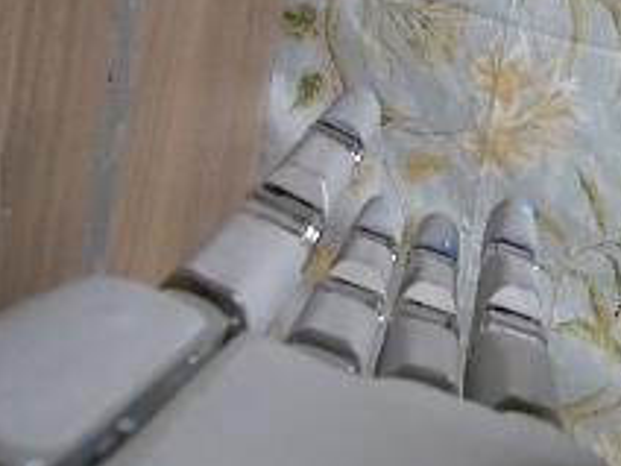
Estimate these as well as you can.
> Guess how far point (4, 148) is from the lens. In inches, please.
8.6 inches
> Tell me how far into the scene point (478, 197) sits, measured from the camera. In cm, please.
52.5 centimeters
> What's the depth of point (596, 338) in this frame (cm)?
53.4 centimeters
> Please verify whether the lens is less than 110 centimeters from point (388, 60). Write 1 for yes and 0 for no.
1
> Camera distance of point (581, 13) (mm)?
483 millimeters
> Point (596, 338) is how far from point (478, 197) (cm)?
15.9 centimeters
